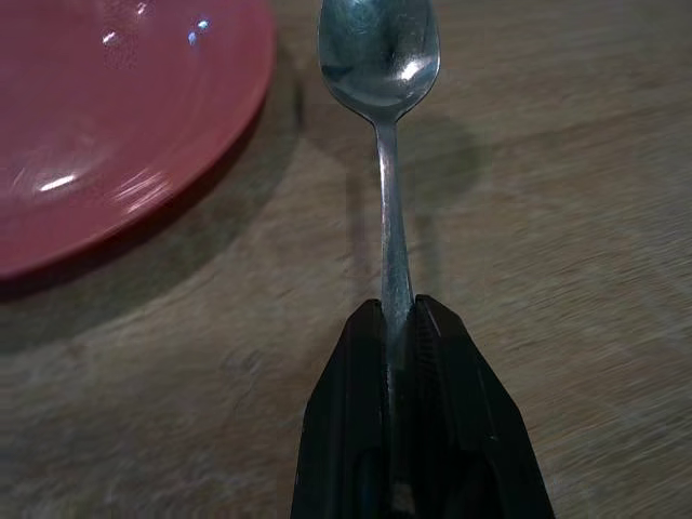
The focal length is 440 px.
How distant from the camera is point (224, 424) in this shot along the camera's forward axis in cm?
10.2

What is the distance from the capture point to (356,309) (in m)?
0.11

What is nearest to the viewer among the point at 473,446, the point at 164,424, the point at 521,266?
the point at 473,446

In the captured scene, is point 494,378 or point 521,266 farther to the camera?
point 521,266

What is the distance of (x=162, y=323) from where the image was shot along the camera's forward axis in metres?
0.11

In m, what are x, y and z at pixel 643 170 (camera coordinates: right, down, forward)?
(0.108, -0.029, 0.158)

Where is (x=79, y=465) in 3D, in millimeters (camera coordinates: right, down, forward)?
(-59, 47, 95)

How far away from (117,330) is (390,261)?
0.238 feet

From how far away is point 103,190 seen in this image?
4.81 inches

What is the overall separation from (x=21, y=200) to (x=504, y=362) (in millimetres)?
139

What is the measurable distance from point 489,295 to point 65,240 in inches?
4.46

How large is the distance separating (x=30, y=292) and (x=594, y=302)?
156 millimetres

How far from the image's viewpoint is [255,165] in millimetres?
142

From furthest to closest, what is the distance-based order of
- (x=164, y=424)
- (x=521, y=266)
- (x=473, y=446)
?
(x=521, y=266) > (x=164, y=424) > (x=473, y=446)

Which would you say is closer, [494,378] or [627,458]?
[494,378]

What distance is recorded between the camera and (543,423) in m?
0.11

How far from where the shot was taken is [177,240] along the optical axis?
4.95 inches

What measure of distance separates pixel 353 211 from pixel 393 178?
16mm

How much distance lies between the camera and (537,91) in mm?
176

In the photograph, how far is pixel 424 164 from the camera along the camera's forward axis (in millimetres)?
148

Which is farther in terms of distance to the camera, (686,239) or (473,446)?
(686,239)

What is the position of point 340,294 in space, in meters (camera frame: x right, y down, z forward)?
(-0.002, 0.012, 0.120)

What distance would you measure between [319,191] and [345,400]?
81 millimetres
